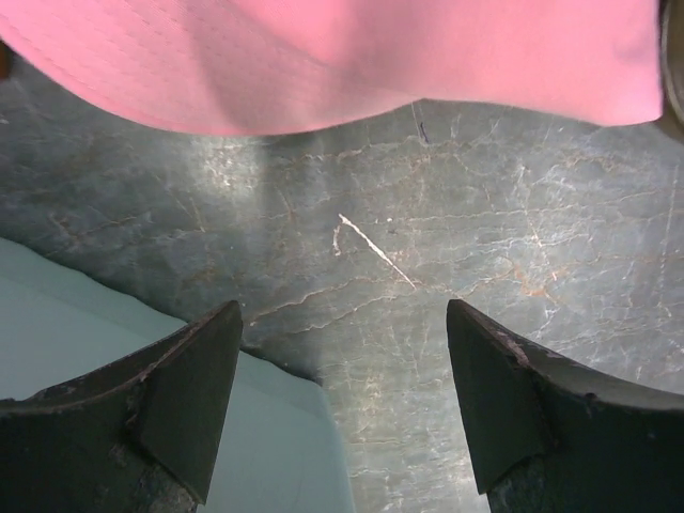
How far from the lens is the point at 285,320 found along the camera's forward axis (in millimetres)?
254

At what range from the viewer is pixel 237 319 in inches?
5.83

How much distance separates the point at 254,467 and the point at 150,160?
0.503ft

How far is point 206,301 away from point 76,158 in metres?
0.099

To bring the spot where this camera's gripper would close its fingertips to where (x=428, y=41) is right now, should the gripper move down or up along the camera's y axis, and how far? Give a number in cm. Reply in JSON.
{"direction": "up", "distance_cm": 8.1}

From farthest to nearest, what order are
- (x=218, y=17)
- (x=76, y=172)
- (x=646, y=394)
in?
(x=76, y=172) → (x=218, y=17) → (x=646, y=394)

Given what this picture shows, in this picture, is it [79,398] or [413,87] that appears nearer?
[79,398]

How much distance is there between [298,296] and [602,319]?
0.663 ft

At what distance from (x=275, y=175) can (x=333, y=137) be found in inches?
1.42

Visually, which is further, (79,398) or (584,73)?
(584,73)

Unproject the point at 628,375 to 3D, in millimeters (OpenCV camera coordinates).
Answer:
(205, 88, 301)

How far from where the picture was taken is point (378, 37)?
120 millimetres

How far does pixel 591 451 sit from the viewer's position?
0.062 meters

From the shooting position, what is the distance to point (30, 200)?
0.210 m

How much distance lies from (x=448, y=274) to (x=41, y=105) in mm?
227

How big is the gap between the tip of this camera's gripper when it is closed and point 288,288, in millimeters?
101

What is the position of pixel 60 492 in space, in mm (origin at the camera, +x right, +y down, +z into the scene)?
(-41, 34, 59)

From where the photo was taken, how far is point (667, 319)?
11.08 inches

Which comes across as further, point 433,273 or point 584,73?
point 433,273

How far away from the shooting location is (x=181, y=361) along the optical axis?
0.316ft

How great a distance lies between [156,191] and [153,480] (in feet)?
0.540

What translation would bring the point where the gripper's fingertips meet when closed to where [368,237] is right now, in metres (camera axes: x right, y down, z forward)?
(0.013, -0.029, 0.086)

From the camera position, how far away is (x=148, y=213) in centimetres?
21.9

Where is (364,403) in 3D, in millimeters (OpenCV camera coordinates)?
(11, 103, 289)

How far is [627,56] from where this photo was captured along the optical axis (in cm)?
12.5

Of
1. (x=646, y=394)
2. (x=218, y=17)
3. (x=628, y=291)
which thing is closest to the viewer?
(x=646, y=394)

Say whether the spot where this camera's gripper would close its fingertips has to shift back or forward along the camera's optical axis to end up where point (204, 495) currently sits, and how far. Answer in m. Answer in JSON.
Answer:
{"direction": "back", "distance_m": 0.038}
